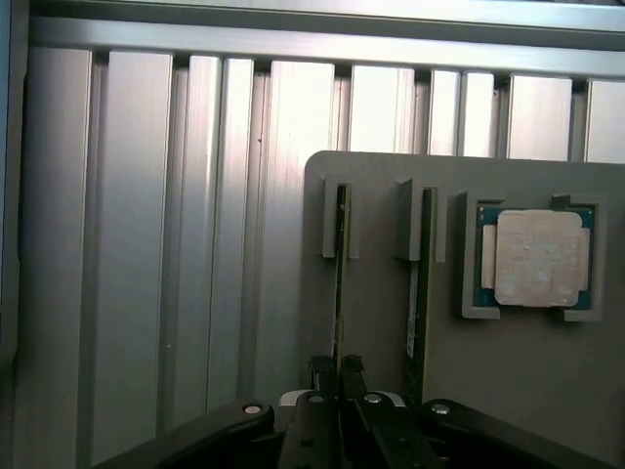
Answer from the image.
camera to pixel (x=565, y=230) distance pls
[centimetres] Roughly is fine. 17cm.
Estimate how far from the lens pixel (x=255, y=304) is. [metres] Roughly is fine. 0.19m.
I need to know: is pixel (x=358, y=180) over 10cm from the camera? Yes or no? Yes.
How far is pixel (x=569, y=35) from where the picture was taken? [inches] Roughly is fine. 8in.
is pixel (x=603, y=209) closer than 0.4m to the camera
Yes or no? Yes.
